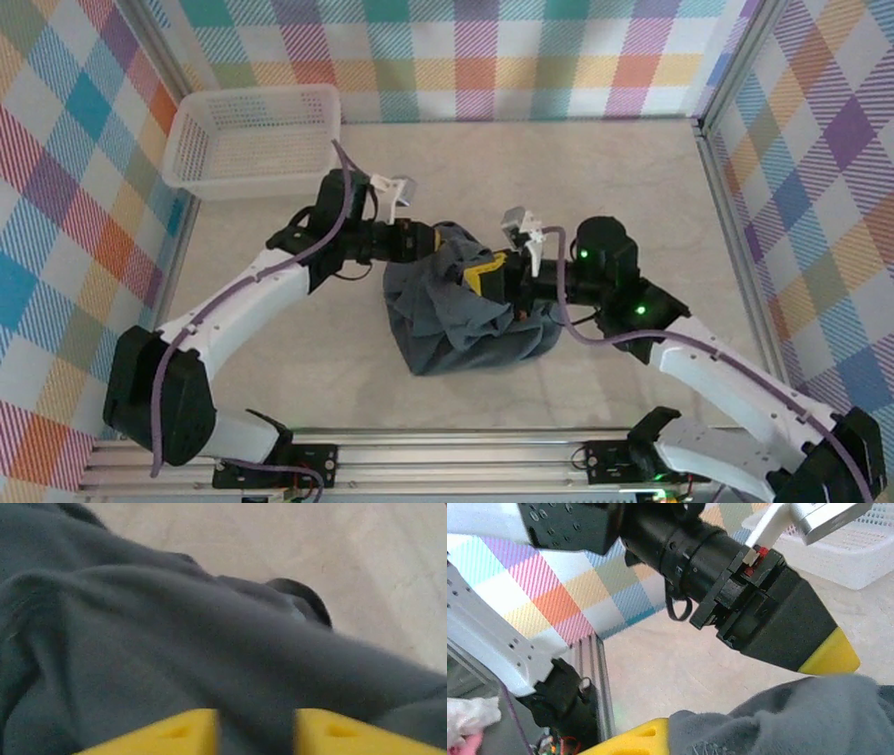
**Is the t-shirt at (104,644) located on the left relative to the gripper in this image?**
yes

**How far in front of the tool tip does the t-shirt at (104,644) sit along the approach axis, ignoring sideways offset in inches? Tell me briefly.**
3.1 inches forward.

